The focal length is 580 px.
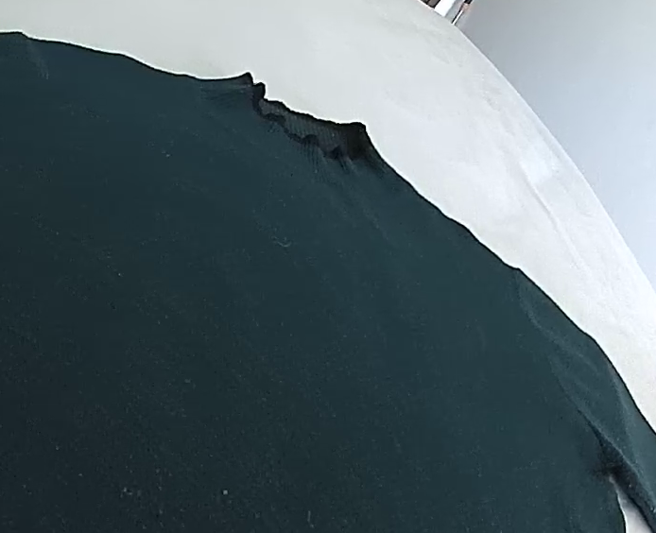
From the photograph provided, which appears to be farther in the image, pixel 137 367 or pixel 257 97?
pixel 257 97

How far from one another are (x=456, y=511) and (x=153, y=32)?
387 mm

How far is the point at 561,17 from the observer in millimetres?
2072

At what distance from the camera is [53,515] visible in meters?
0.138

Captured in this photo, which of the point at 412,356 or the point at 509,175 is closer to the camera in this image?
the point at 412,356

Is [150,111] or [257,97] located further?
[257,97]

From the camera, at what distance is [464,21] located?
2.589m

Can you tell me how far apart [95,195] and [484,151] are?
0.559 metres

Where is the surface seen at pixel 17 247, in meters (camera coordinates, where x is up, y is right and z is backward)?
(0.011, -0.112, -0.191)

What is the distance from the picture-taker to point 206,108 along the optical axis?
34.4 cm

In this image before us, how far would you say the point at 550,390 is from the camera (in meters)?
0.377

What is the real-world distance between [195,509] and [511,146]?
757mm

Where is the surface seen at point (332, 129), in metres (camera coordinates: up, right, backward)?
(0.102, 0.006, -0.426)

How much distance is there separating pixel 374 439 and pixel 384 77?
515mm

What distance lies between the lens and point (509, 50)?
2.279 meters

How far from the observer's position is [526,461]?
307 millimetres

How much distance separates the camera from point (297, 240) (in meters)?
0.300

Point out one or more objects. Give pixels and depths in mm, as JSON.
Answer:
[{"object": "dark green sweater", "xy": [163, 319], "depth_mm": 210}]
